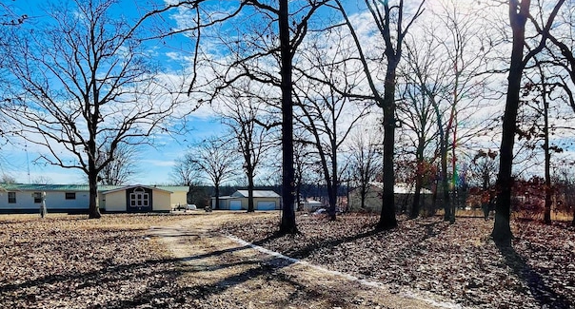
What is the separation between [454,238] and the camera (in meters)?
10.5

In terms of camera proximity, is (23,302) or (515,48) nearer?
(23,302)

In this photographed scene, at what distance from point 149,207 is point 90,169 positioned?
17.9 m

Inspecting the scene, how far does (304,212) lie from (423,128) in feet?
52.4

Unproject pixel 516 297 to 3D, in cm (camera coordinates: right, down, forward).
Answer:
(295, 184, 492)

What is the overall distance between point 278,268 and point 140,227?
1124 cm

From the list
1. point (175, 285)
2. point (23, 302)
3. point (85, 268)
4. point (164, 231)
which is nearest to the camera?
point (23, 302)

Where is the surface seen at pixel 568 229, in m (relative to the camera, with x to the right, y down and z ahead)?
(9.72, 2.60, 13.21)

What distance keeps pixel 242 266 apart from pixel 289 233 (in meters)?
4.50

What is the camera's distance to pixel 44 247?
9599 millimetres

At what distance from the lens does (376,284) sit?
5.78 m

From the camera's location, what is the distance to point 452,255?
7.77 m

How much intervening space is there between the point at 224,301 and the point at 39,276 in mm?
3426

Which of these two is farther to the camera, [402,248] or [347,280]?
[402,248]

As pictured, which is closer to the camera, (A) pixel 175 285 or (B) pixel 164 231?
(A) pixel 175 285

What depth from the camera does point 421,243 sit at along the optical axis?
941cm

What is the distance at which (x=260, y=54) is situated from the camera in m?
12.3

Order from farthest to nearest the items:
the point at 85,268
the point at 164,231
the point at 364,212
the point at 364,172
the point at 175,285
the point at 364,172 → the point at 364,212 → the point at 164,231 → the point at 85,268 → the point at 175,285

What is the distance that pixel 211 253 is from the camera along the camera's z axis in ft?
29.0

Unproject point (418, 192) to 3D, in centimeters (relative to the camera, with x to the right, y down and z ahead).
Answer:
(752, 219, 2201)

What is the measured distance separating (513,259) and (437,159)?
1291 centimetres

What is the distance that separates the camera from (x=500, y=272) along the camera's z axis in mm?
6187

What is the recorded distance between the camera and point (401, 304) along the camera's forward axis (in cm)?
477
